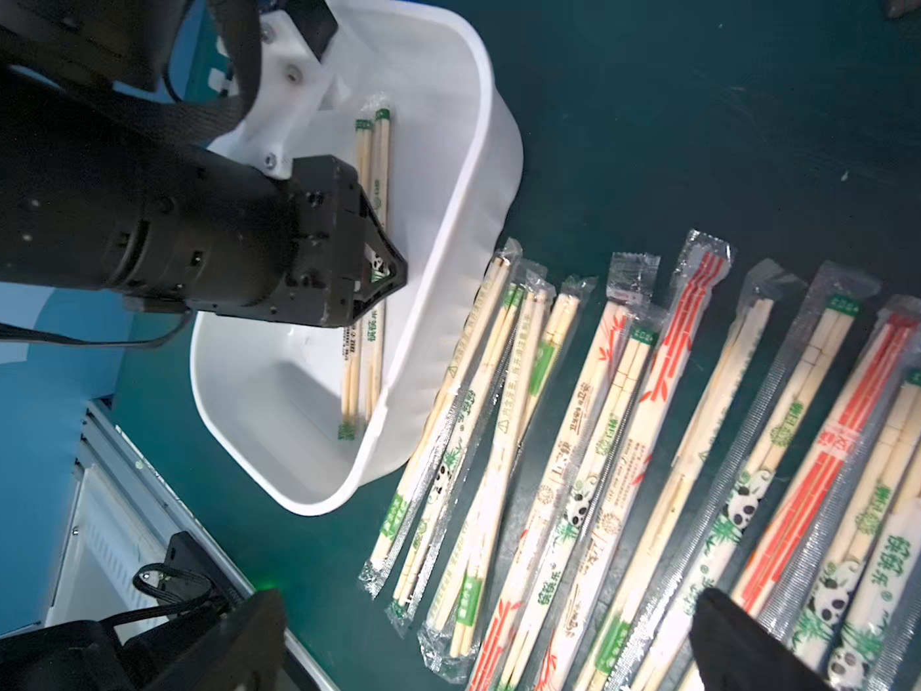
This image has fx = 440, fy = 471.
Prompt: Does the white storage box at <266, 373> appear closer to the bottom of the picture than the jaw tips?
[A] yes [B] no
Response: B

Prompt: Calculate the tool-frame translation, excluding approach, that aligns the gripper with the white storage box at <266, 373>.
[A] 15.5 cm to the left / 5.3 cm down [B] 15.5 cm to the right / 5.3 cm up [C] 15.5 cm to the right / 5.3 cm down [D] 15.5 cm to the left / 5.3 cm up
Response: A

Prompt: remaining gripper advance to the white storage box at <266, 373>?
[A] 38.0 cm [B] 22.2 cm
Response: B

